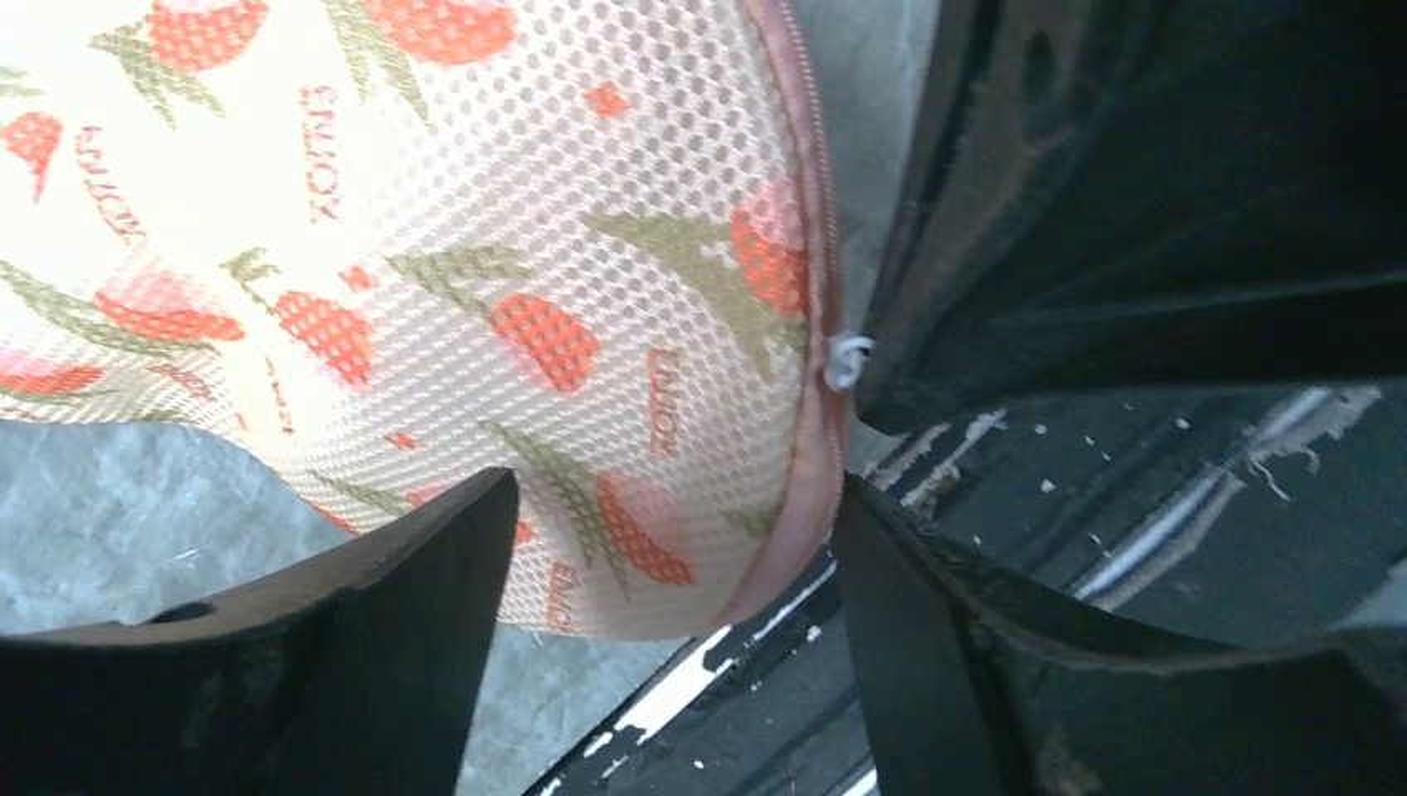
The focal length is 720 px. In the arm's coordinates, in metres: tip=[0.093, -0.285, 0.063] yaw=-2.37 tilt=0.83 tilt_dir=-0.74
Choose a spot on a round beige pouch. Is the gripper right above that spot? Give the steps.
Round beige pouch: pixel (417, 236)
Spot straight below the gripper: (672, 486)
Offset right in the picture ≈ -0.045 m
Offset up in the picture ≈ 0.047 m
Picture right, in the arm's axes = (cos(yaw), sin(yaw)) = (cos(-2.37), sin(-2.37)) = (-0.717, -0.697)
Picture up, in the arm's axes = (-sin(yaw), cos(yaw)) = (0.697, -0.717)
Move = offset right × picture right + offset up × picture up = -0.045 × (-0.717, -0.697) + 0.047 × (0.697, -0.717) = (0.065, -0.002) m
New position = tip + move = (0.093, -0.285) + (0.065, -0.002) = (0.158, -0.287) m
Distance to move = √(0.065² + (-0.002)²) = 0.065 m
Lined up (within 0.02 m)? 0.065 ≥ 0.02, so no
